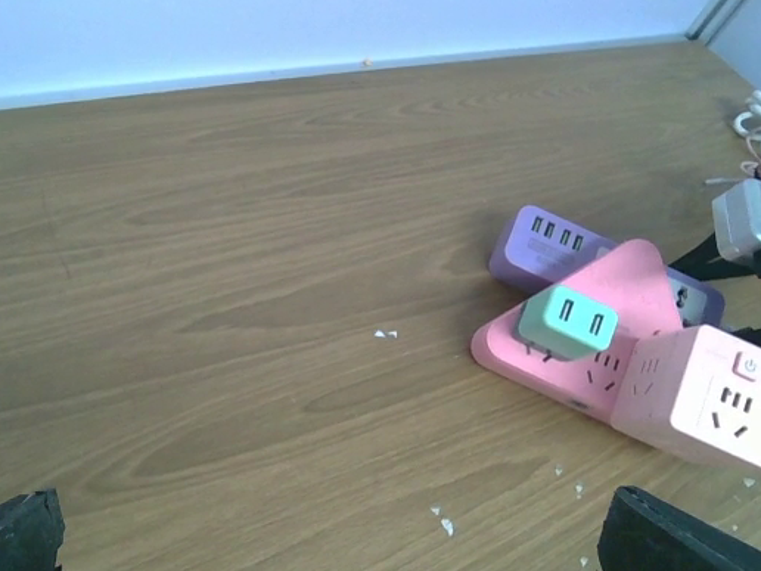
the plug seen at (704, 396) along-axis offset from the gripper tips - 176 millimeters.
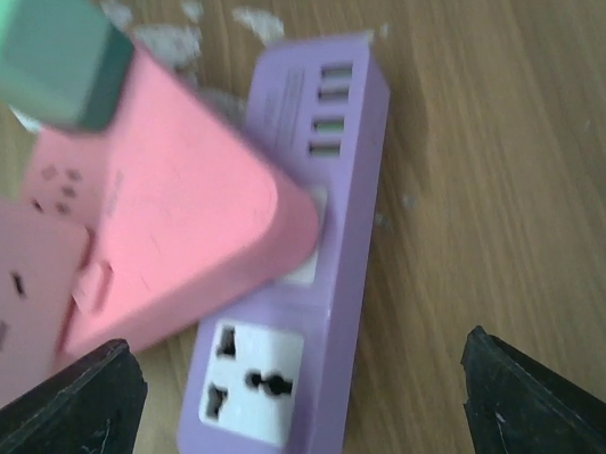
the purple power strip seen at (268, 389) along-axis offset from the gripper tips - 30 millimeters.
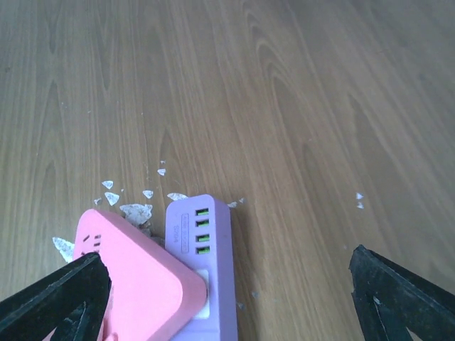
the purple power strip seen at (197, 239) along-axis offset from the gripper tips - 108 millimeters.
